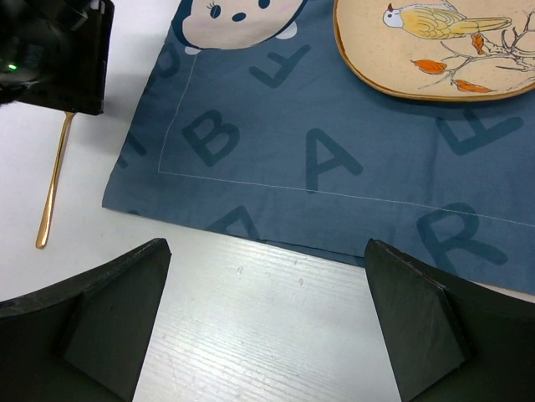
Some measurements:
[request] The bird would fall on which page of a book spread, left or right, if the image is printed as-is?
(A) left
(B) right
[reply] B
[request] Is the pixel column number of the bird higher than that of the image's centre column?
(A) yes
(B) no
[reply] A
